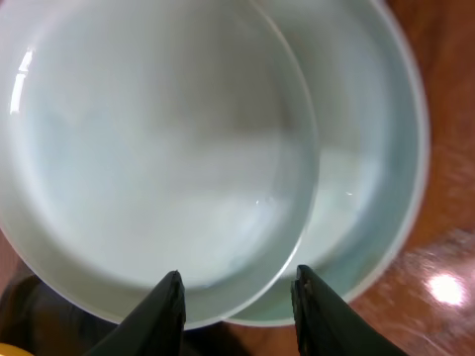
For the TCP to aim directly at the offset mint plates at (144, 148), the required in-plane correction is 4.4 centimetres to the left and 1.7 centimetres up.
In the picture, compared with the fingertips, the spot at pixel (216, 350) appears lower.
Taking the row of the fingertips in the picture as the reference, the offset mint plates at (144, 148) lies above it.
